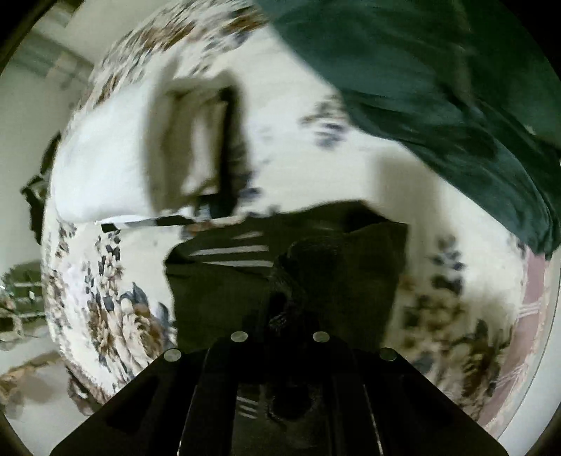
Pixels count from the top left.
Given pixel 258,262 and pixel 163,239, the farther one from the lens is pixel 163,239.
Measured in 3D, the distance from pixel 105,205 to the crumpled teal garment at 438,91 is 17.5 in.
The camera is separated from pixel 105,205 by 8.4 in.
